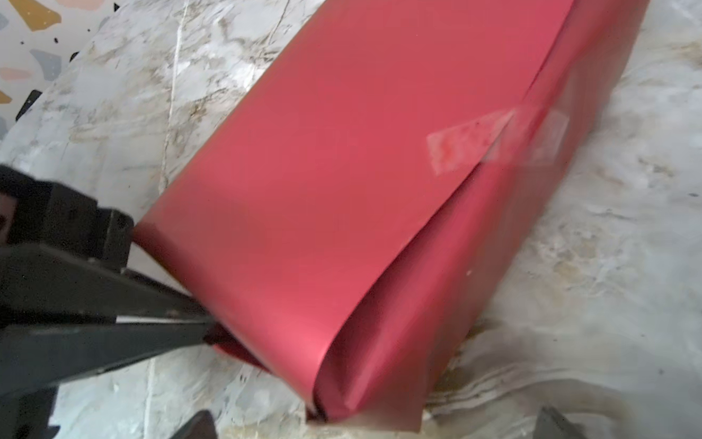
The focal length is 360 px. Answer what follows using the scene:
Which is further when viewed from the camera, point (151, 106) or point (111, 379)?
point (151, 106)

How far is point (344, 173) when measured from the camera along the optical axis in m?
0.128

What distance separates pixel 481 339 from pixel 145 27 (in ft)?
1.735

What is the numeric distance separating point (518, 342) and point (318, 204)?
108mm

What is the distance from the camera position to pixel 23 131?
19.40 inches

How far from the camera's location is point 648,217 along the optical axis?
15.3 cm

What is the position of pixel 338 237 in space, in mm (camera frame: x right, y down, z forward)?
(-4, 6, 116)

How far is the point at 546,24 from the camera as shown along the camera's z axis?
4.85 inches

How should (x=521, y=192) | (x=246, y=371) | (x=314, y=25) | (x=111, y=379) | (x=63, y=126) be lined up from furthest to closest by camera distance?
(x=63, y=126)
(x=111, y=379)
(x=246, y=371)
(x=314, y=25)
(x=521, y=192)

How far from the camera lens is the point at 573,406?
137mm

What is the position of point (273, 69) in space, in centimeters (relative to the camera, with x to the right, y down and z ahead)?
(-3.6, -6.8, 17.5)

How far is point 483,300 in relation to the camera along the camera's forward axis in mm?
149

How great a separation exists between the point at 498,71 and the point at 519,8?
1.13 inches

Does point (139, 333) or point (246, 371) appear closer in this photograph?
point (139, 333)

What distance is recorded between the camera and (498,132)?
113mm

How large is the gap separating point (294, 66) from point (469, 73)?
0.269ft

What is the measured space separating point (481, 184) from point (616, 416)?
0.343 feet

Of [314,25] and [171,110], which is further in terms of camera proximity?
[171,110]

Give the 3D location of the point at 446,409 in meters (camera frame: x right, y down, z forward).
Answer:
(0.044, 0.080, 0.156)

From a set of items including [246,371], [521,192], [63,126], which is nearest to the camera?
[521,192]

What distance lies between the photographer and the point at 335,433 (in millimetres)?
173

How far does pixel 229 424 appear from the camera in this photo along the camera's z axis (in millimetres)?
198

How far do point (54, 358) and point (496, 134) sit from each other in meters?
0.161
